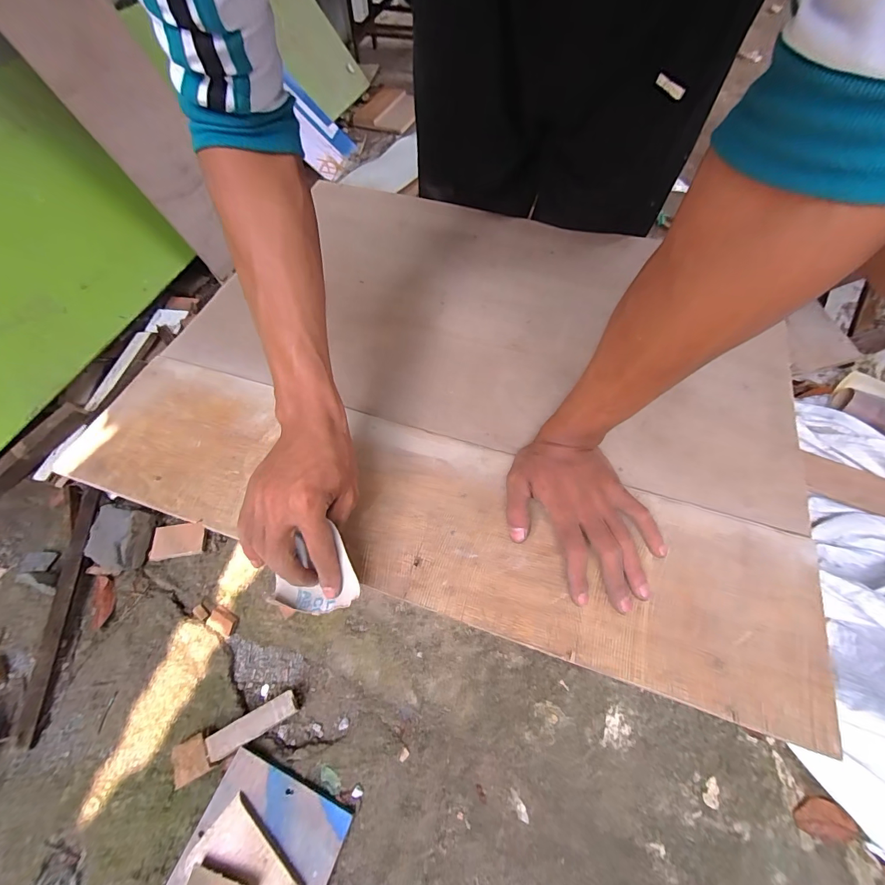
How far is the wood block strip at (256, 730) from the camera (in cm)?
74.7
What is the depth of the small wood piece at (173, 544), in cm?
92.7
